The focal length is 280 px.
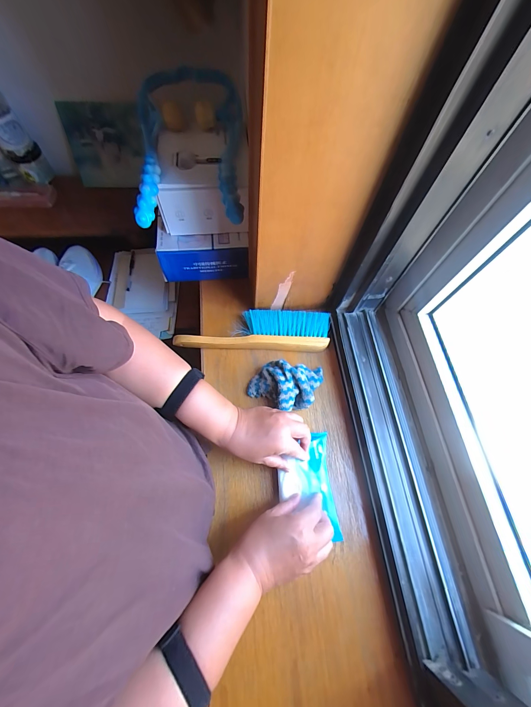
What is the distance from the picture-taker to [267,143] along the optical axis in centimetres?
30.3

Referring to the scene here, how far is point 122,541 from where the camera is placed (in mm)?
229

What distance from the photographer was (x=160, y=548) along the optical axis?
0.914 feet

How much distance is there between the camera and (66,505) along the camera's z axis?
0.605 feet

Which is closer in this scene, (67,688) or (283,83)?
(67,688)

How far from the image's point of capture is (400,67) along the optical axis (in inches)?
10.18

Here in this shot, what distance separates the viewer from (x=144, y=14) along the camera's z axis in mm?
426

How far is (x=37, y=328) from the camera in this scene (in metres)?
0.21

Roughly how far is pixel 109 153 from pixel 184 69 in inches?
16.74

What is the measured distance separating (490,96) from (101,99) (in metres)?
0.87

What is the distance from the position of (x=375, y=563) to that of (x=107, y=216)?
1071mm

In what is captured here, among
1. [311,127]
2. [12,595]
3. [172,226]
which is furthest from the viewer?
[172,226]

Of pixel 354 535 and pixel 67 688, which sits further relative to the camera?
pixel 354 535

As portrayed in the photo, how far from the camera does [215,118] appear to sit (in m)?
0.52

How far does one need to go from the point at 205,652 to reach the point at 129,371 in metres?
0.30

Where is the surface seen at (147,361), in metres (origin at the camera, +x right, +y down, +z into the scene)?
(-0.152, 0.010, 0.363)

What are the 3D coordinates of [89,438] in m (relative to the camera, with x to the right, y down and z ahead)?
(-0.137, 0.066, 0.220)

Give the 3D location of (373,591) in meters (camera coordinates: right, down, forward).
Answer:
(0.163, 0.357, 0.426)

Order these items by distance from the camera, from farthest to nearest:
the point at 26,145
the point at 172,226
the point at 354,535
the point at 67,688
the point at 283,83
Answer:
1. the point at 26,145
2. the point at 172,226
3. the point at 354,535
4. the point at 283,83
5. the point at 67,688

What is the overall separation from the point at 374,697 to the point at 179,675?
29.5cm

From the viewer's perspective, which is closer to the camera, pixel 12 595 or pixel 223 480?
pixel 12 595

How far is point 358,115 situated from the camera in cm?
28.8

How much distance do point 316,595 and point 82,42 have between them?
42.03 inches
